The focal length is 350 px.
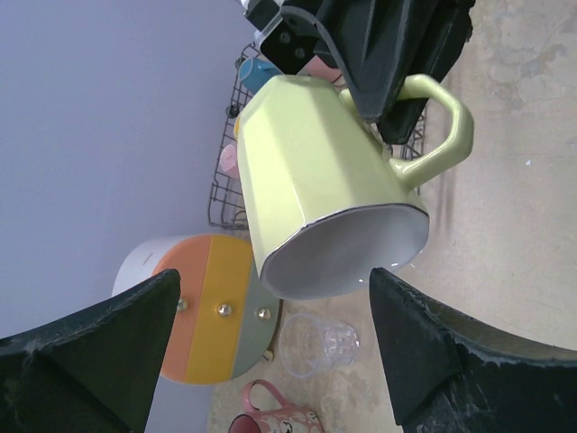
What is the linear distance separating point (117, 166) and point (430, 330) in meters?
0.69

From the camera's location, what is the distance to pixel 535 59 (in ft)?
1.40

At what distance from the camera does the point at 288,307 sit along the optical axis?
633 mm

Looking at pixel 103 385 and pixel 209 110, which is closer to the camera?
pixel 103 385

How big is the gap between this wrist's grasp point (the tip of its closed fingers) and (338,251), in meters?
0.03

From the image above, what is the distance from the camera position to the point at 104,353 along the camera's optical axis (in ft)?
0.29

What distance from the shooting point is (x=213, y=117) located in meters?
0.82

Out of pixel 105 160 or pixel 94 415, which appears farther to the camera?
pixel 105 160

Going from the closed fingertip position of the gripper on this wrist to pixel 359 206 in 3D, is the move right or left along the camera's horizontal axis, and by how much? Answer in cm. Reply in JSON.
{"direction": "right", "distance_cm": 3.2}

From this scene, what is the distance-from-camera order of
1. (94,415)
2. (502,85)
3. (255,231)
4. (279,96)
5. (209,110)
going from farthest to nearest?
1. (209,110)
2. (502,85)
3. (279,96)
4. (255,231)
5. (94,415)

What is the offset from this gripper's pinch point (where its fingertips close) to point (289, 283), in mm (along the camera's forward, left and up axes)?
(16, -7, -5)

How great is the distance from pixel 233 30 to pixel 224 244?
62.8 cm

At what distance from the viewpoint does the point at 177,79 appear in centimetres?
76.5

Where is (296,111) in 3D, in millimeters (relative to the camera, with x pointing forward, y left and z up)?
(168, -1, 52)

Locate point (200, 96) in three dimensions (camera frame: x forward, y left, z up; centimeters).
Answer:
(80.1, 21.2, 28.1)

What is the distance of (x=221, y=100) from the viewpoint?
84.0 centimetres

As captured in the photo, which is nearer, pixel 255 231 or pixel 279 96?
pixel 255 231

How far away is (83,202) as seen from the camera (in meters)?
0.62

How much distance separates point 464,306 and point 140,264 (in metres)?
0.47

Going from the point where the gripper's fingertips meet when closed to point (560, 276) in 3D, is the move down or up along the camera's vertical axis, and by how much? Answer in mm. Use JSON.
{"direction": "down", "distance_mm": 34}

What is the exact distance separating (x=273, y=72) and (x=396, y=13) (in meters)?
0.62

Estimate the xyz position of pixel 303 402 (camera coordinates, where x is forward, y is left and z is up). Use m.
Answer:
(0.559, -0.017, -0.294)

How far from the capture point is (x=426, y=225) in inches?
5.91

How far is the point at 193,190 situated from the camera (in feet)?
2.50

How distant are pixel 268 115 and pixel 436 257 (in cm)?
36.2

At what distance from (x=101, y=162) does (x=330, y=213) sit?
643 mm

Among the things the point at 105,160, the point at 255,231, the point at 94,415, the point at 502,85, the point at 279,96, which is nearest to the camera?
the point at 94,415
